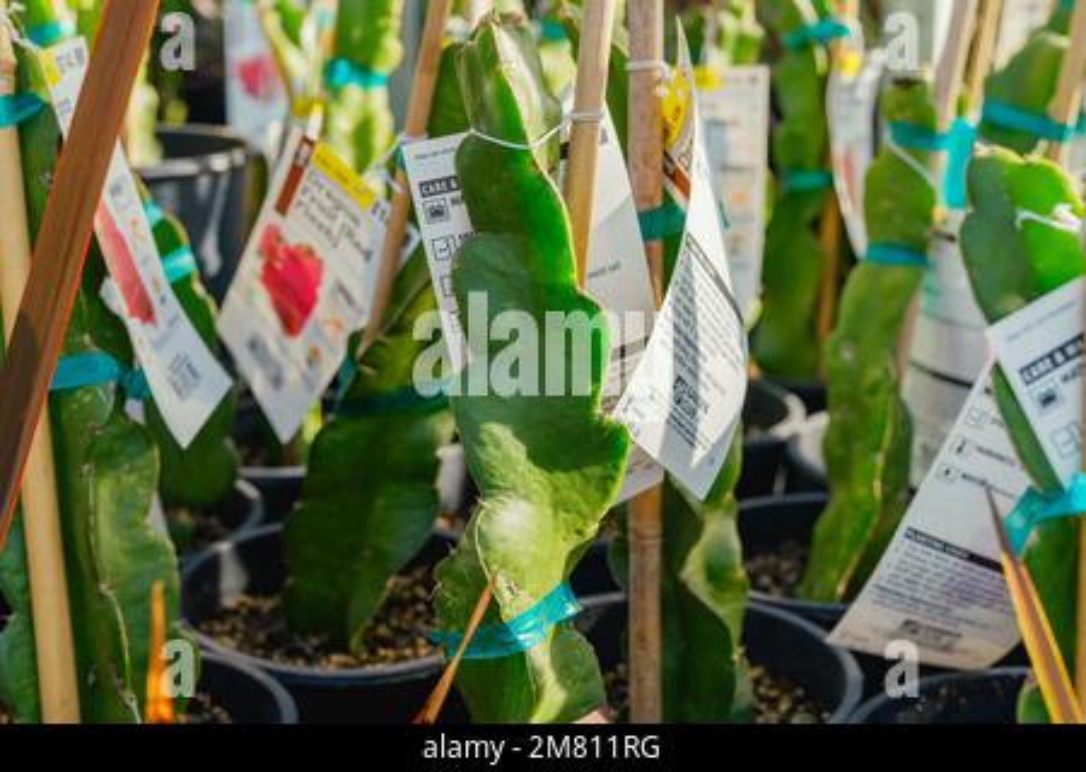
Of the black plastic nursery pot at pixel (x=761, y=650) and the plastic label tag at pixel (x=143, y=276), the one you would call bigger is the plastic label tag.
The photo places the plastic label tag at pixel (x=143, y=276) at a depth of 124 centimeters.
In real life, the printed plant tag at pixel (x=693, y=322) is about 21 centimeters long.
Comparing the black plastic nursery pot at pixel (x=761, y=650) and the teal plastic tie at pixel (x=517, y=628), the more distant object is the black plastic nursery pot.
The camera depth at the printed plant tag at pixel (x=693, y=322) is 112 centimeters.
